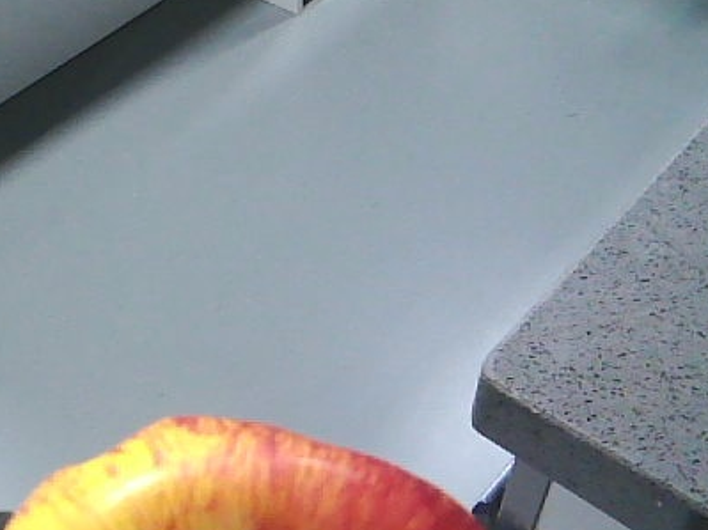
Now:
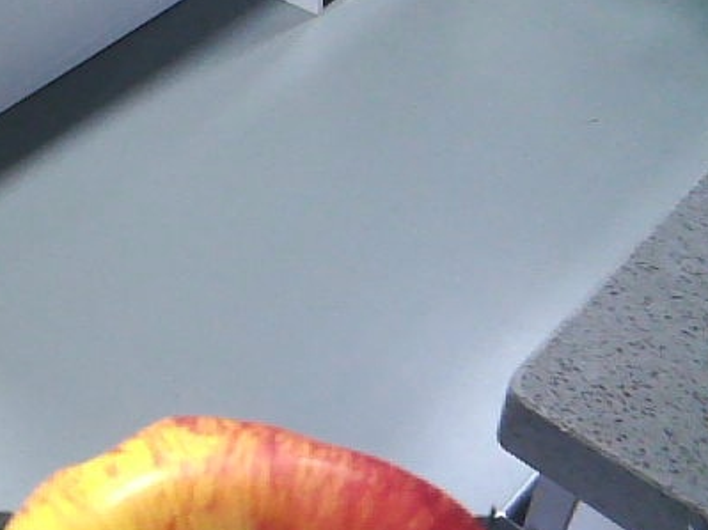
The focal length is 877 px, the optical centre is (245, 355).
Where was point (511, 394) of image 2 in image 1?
[484, 378]
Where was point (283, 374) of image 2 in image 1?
[268, 372]
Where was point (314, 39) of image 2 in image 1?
[295, 38]
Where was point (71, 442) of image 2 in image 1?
[58, 443]
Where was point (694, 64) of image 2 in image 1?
[670, 57]
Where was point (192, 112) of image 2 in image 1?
[173, 112]
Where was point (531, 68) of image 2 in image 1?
[509, 63]
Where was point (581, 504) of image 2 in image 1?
[554, 485]
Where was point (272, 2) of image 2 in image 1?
[251, 2]
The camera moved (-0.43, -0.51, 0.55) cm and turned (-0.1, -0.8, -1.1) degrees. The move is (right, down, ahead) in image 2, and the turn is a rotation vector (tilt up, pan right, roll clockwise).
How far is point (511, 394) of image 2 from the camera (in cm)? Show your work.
In image 1: (484, 378)
Lens distortion: small
Without the rotation = (484, 378) rotated by (0.1, 0.8, 1.1) degrees = (497, 381)
Disparity in x = 497 - 511 = -14 px
Pixels from centre = 497 - 245 = 252 px
Depth = (focal length · move right - pixels from centre · move ahead) / disparity = (877 · (-0.43) - 252 · 0.55) / (-14) = (-377.11 - 138.6) / (-14) = -515.71 / (-14) = 36.8 cm
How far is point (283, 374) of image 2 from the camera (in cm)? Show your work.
In image 1: (268, 372)
Lens distortion: small
Without the rotation = (268, 372) rotated by (0.1, 0.8, 1.1) degrees = (280, 371)
Disparity in x = 280 - 283 = -3 px, too small to triangulate
Depth by eye ≈ 138.5 cm
